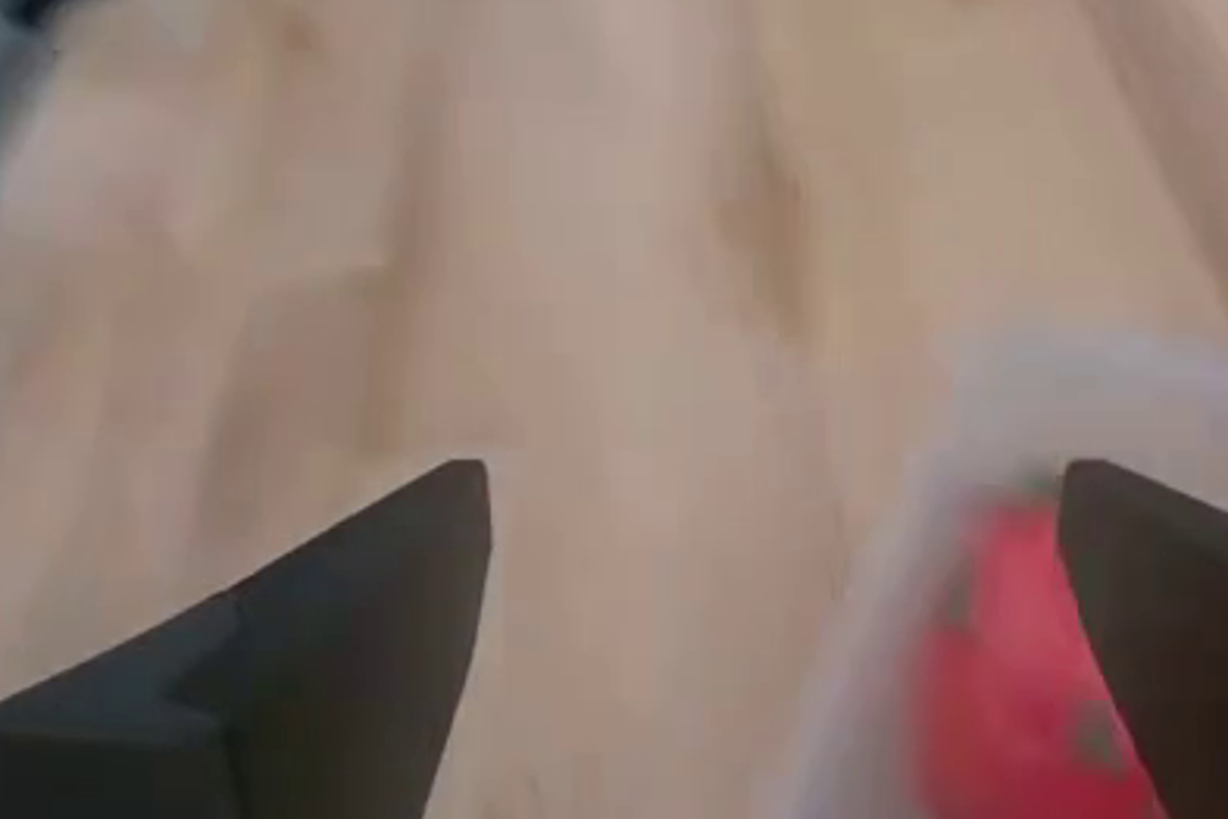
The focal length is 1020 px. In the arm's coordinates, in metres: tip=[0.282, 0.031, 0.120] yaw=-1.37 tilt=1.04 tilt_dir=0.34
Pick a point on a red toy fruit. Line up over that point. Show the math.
Red toy fruit: at (1032, 779)
Going straight down, the gripper lands at: (892, 795)
Error right in the image ≈ 0.026 m
Error up in the image ≈ -0.008 m
Image right, in the arm's axes = (cos(yaw), sin(yaw)) = (cos(-1.37), sin(-1.37)) = (0.199, -0.980)
Image up, in the arm's axes = (-sin(yaw), cos(yaw)) = (0.980, 0.199)
Move = error right × image right + error up × image up = 0.026 × (0.199, -0.980) + (-0.008) × (0.980, 0.199) = (-0.003, -0.027) m
New position = tip + move = (0.282, 0.031) + (-0.003, -0.027) = (0.279, 0.004) m
Length of the move = √((-0.003)² + (-0.027)²) = 0.027 m
Lined up already (within 0.02 m)? 0.027 ≥ 0.02, so no
